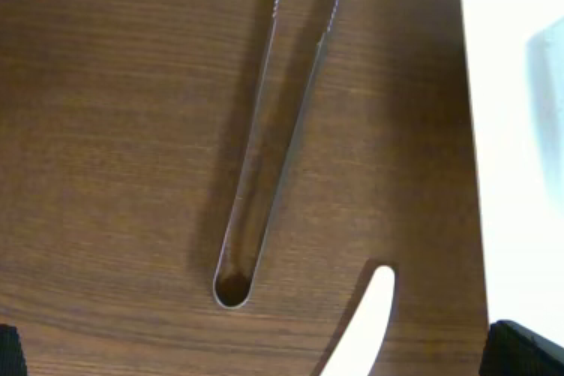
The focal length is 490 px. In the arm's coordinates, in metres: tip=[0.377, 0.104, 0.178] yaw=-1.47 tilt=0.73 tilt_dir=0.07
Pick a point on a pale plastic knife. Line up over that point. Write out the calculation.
Pale plastic knife: at (350, 364)
Spot straight below the gripper: (246, 326)
Error right in the picture ≈ 0.058 m
Error up in the picture ≈ -0.020 m
Picture right, in the arm's axes = (cos(yaw), sin(yaw)) = (cos(-1.47), sin(-1.47)) = (0.101, -0.995)
Picture up, in the arm's axes = (-sin(yaw), cos(yaw)) = (0.995, 0.101)
Move = error right * picture right + error up * picture up = 0.058 * (0.101, -0.995) + (-0.020) * (0.995, 0.101) = (-0.014, -0.060) m
New position = tip + move = (0.377, 0.104) + (-0.014, -0.060) = (0.363, 0.044) m
Distance to move = sqrt((-0.014)^2 + (-0.060)^2) = 0.062 m
Lined up already (within 0.02 m)? 0.062 >= 0.02, so no
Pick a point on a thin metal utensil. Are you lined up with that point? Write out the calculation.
Thin metal utensil: at (233, 303)
Spot straight below the gripper: (246, 326)
Error right in the picture ≈ -0.008 m
Error up in the picture ≈ 0.013 m
Picture right, in the arm's axes = (cos(yaw), sin(yaw)) = (cos(-1.47), sin(-1.47)) = (0.101, -0.995)
Picture up, in the arm's axes = (-sin(yaw), cos(yaw)) = (0.995, 0.101)
Move = error right * picture right + error up * picture up = -0.008 * (0.101, -0.995) + 0.013 * (0.995, 0.101) = (0.012, 0.009) m
New position = tip + move = (0.377, 0.104) + (0.012, 0.009) = (0.389, 0.113) m
Distance to move = sqrt(0.012^2 + 0.009^2) = 0.015 m
Lined up (within 0.02 m)? 0.015 < 0.02, so yes
